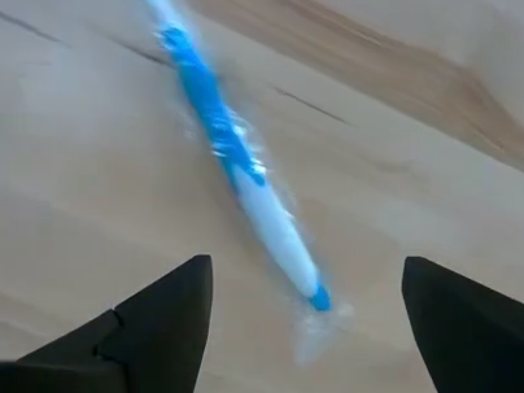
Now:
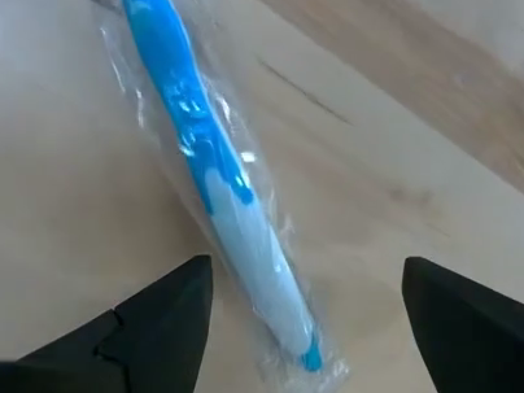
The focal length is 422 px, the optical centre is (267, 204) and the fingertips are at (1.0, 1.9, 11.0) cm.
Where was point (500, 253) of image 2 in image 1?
[478, 204]
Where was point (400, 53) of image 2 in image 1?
[370, 65]
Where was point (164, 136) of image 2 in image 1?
[203, 145]
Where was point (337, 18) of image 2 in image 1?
[319, 48]
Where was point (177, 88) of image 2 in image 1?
[209, 113]
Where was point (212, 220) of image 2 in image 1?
[239, 199]
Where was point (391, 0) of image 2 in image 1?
[357, 30]
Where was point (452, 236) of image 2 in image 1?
[433, 193]
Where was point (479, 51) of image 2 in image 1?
[431, 55]
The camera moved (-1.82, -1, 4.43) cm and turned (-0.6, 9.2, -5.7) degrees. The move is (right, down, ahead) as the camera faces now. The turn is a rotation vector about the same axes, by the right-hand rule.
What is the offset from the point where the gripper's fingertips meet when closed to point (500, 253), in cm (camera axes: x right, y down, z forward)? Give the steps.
Match in image 1: (478, 204)
Lens distortion: small
With the camera's turn undone = (478, 204) rotated by (0.6, -9.2, 5.7) degrees = (398, 216)
Shift in x = 398 - 500 = -102 px
Pixels from centre = 398 - 267 = 131 px
Depth = (focal length * move right - pixels from centre * move ahead) / shift = (422 * (-1.82) - 131 * 4.43) / (-102) = (-768.04 - 580.33) / (-102) = -1348.37 / (-102) = 13.2 cm
Right of the camera = (x - centre x) * depth / focal length = (500 - 267) * 13.2 / 422 = 7.3 cm
Down from the camera = (y - centre y) * depth / focal length = (253 - 204) * 13.2 / 422 = 1.5 cm
Offset = (right, down, depth) - fingertips = (7.3, 1.5, 13.2) - (1.0, 1.9, 11.0) = (6.3, -0.4, 2.2) cm
Between the fingers? no
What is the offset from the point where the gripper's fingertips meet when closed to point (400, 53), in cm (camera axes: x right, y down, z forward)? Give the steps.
Match in image 1: (370, 65)
Lens distortion: small
With the camera's turn undone = (370, 65) rotated by (0.6, -9.2, 5.7) degrees = (314, 71)
Shift in x = 314 - 400 = -86 px
Pixels from centre = 314 - 267 = 47 px
Depth = (focal length * move right - pixels from centre * move ahead) / shift = (422 * (-1.82) - 47 * 4.43) / (-86) = (-768.04 - 208.21) / (-86) = -976.25 / (-86) = 11.4 cm
Right of the camera = (x - centre x) * depth / focal length = (400 - 267) * 11.4 / 422 = 3.6 cm
Down from the camera = (y - centre y) * depth / focal length = (53 - 204) * 11.4 / 422 = -4.1 cm
Offset = (right, down, depth) - fingertips = (3.6, -4.1, 11.4) - (1.0, 1.9, 11.0) = (2.6, -6.0, 0.4) cm
Between the fingers? no
